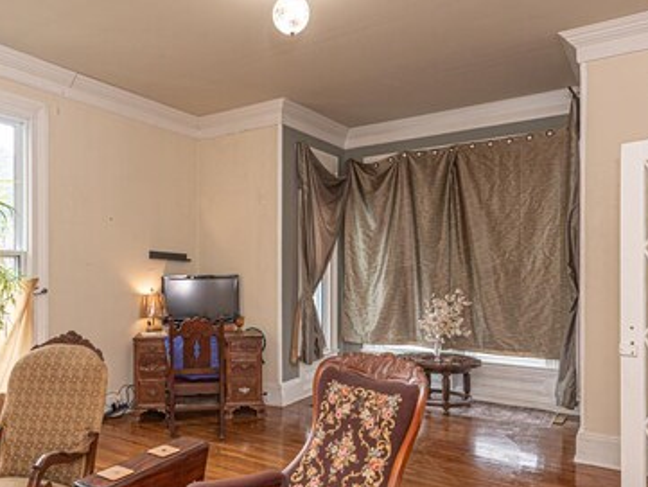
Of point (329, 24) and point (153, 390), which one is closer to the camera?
point (329, 24)

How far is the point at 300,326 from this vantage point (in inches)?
229

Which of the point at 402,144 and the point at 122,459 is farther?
the point at 402,144

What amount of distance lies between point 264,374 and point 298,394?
474 mm

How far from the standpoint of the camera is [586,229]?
171 inches

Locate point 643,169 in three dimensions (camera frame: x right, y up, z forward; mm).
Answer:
(1576, 355, 3078)

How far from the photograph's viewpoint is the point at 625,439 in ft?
9.82

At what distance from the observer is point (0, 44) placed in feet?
13.1

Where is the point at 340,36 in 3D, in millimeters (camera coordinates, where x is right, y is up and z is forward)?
(91, 1500, 4226)

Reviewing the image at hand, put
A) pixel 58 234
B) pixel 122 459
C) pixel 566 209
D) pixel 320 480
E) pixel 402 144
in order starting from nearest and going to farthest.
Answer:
pixel 320 480
pixel 122 459
pixel 58 234
pixel 566 209
pixel 402 144

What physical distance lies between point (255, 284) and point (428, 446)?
2.34 metres

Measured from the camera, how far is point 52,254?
4.43 meters

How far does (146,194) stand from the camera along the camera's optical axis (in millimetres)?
5467

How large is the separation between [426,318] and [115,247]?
3.18 metres

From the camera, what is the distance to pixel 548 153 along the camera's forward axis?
554 cm

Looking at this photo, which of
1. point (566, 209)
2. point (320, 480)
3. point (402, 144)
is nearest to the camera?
point (320, 480)

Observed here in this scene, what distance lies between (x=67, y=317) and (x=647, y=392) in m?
4.12

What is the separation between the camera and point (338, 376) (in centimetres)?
218

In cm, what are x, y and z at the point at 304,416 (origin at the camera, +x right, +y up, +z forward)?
(-20, -166, 522)

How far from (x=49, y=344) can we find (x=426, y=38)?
11.1ft

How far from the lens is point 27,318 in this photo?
13.5ft

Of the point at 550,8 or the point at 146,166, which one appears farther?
the point at 146,166

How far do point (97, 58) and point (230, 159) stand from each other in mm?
1895
